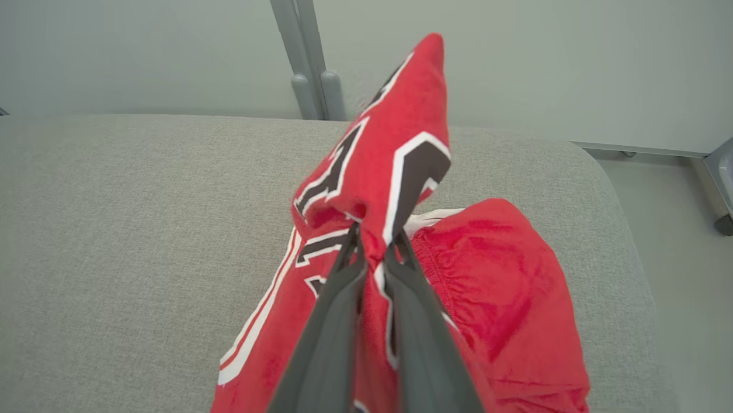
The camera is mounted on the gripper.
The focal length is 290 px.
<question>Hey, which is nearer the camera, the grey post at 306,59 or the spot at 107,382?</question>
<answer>spot at 107,382</answer>
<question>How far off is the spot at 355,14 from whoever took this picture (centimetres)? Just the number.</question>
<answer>45.0</answer>
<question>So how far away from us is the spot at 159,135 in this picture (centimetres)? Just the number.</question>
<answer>34.2</answer>
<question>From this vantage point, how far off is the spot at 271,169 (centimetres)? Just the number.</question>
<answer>30.2</answer>
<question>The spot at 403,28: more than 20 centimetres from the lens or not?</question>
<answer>Yep.</answer>
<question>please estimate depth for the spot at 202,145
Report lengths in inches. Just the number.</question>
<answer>12.8</answer>
